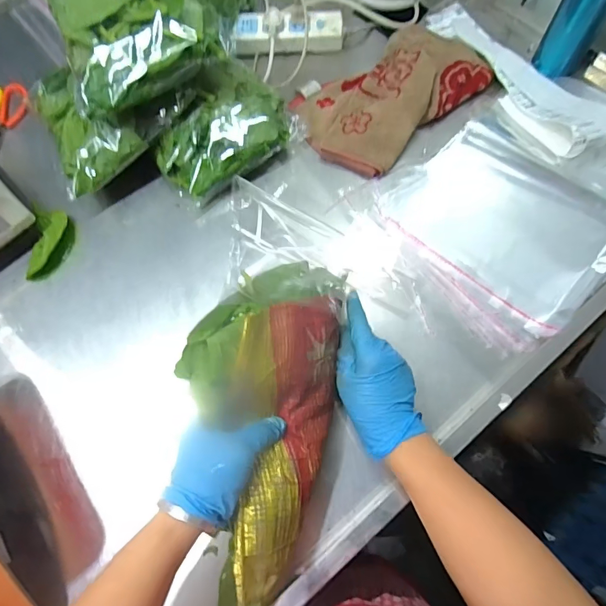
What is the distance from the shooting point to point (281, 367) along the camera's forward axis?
1.182 feet

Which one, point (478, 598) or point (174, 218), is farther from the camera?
point (174, 218)

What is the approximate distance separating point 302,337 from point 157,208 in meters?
0.33

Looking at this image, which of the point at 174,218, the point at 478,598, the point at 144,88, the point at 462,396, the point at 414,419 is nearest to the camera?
the point at 478,598

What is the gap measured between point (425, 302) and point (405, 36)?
43.8 centimetres

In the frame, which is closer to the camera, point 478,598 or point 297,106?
point 478,598

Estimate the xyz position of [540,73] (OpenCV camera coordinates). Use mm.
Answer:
(364, -352, 619)

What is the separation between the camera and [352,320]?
425 mm

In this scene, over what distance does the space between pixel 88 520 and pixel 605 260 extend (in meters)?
0.66

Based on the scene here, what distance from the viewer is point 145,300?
517 mm

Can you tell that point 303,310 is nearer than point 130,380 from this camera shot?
Yes

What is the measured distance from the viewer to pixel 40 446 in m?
0.46

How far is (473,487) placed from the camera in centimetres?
33.7

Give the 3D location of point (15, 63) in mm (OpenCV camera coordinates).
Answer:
(-502, -419, 707)

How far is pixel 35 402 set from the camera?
479 mm

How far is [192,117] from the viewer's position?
54.3cm

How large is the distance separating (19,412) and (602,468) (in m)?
1.18

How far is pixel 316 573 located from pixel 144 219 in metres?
0.48

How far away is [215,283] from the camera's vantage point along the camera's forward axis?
52.5 cm

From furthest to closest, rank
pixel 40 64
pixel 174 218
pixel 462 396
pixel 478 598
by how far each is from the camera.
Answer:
pixel 40 64, pixel 174 218, pixel 462 396, pixel 478 598

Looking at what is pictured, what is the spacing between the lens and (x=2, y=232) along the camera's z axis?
20.22 inches

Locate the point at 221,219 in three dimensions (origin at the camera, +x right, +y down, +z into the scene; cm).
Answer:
(-11.4, -11.7, 56.6)

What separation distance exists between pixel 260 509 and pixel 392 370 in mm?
170
